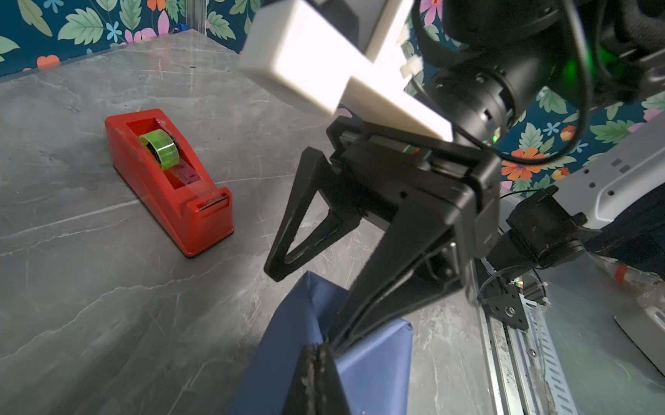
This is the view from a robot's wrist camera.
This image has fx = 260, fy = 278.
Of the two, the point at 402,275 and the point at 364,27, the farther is the point at 402,275.
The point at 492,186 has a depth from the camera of 4.4 in.
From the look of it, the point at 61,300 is 8.0 in from the camera.
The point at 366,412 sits 4.6 in from the camera.
